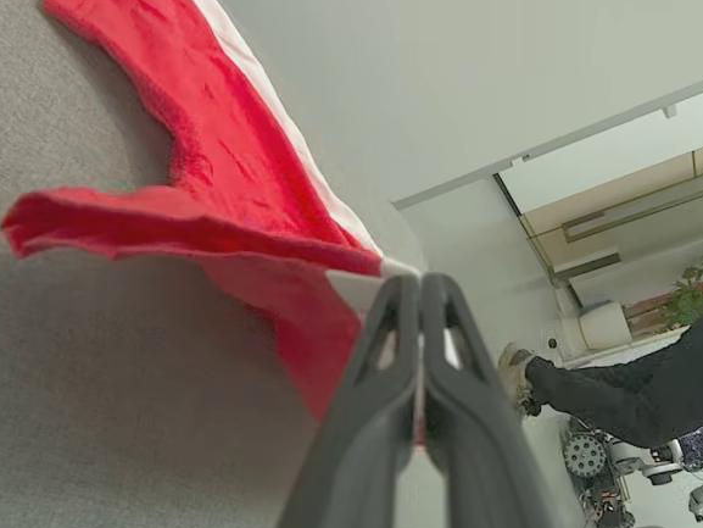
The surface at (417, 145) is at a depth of 0.94 m.
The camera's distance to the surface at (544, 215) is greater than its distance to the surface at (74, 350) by 3.35 m.
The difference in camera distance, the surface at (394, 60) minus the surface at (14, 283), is 0.60 m.
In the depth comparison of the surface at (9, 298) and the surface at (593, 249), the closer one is the surface at (9, 298).
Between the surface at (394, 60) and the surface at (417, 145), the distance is 0.16 m.
